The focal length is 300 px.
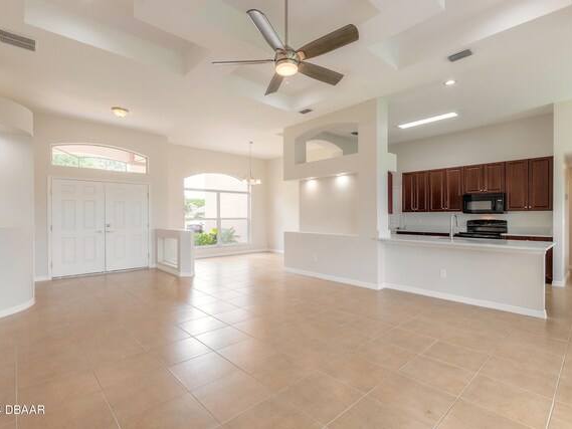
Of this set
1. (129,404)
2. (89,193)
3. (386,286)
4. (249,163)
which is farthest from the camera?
(249,163)

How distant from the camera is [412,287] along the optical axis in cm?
497

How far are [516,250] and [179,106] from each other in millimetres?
5734

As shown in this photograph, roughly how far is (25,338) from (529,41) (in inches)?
254

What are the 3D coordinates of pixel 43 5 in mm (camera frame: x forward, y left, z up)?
(3112, 2529, 2182)

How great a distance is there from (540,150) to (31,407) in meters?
8.35

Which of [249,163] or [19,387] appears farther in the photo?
[249,163]

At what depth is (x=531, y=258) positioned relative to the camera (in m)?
3.83

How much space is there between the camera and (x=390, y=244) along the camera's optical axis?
5.22 m

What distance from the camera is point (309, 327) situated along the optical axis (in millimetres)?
3499

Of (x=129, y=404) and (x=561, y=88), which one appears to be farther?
(x=561, y=88)

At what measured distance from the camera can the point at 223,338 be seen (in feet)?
10.5

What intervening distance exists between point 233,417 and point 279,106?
4.84m

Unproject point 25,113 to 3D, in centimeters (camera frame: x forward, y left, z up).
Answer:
(439, 384, 150)

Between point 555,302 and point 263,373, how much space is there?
4503mm

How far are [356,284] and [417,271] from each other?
108 centimetres

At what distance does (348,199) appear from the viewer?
5971mm

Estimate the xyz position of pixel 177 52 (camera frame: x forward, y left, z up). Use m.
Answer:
(4.10, 1.50, 2.23)

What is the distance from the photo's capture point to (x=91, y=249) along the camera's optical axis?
646 centimetres

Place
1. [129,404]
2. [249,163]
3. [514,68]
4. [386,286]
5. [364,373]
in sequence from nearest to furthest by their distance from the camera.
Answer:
1. [129,404]
2. [364,373]
3. [514,68]
4. [386,286]
5. [249,163]

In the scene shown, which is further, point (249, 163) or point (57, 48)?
point (249, 163)

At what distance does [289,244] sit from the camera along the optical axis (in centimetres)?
685

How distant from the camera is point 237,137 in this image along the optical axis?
761cm
